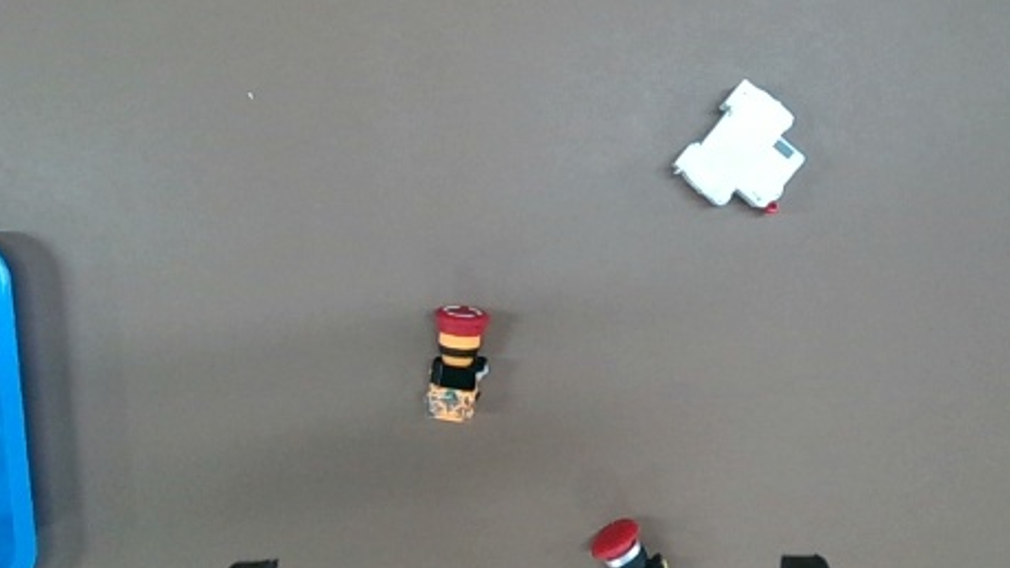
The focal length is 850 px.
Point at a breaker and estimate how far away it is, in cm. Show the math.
Pixel: (738, 150)
Edges: (711, 203), (787, 109)
Apparent size = √((787 - 711)² + (203 - 109)²) = 121 px
Actual size ≈ 8.0 cm
Distance from the camera = focal length · actual size / apparent size = 850 · 8.0 / 121 = 56.2 cm
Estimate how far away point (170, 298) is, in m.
0.619
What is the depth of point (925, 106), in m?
0.598
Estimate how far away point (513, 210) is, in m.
0.610
